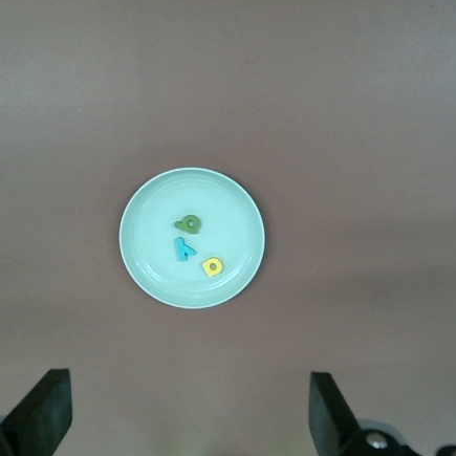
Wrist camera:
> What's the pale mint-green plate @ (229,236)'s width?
19.9 centimeters.
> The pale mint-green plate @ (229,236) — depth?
57.3 centimeters.
